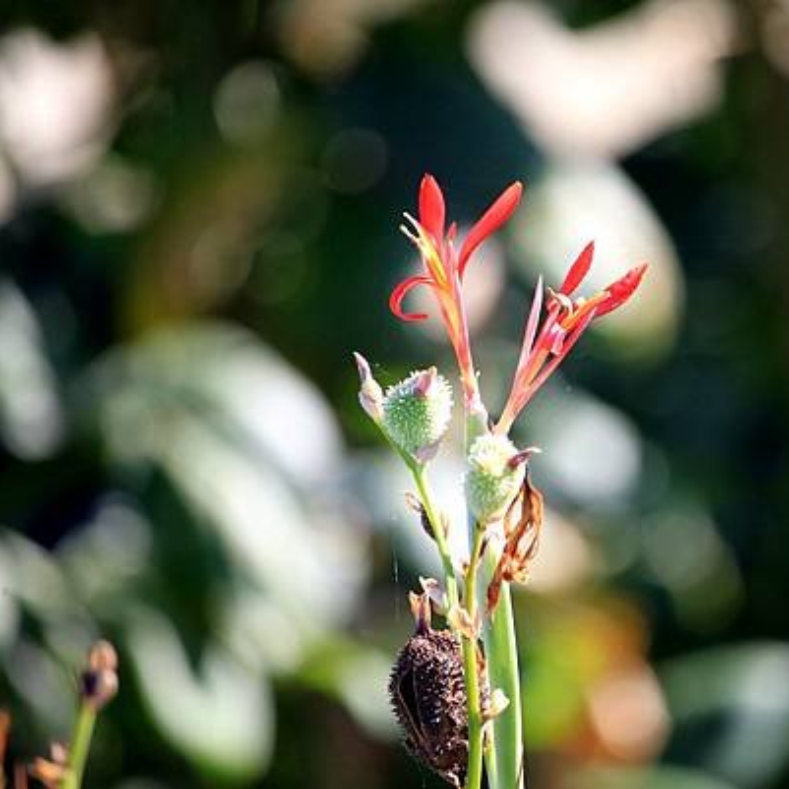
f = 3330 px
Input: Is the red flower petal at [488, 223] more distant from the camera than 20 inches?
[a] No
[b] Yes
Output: [b]
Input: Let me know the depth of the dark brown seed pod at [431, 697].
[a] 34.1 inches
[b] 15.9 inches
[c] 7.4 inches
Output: [a]
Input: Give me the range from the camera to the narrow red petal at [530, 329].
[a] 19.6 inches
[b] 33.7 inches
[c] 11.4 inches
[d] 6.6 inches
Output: [b]
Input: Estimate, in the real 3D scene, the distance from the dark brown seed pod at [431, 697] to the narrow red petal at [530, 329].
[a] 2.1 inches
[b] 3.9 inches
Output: [b]
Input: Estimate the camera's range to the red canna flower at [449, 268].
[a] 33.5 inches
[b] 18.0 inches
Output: [a]
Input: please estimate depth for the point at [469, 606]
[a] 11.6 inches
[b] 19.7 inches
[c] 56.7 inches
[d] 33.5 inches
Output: [d]
